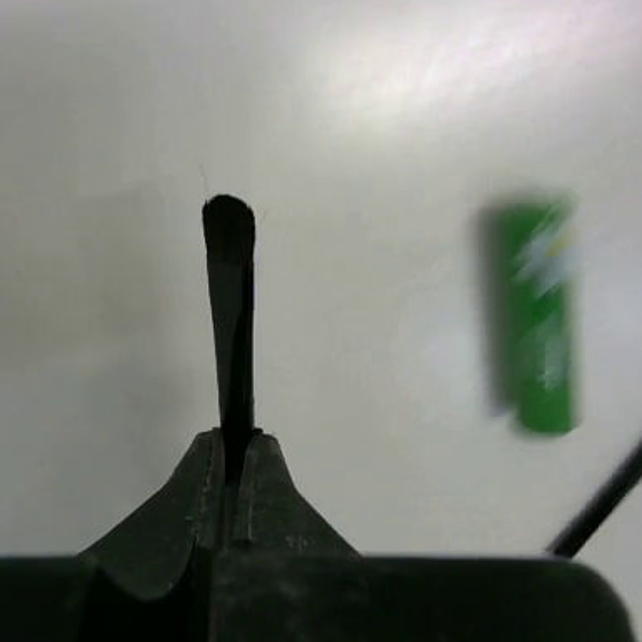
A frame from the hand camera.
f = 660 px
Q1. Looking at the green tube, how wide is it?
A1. 1.7 centimeters

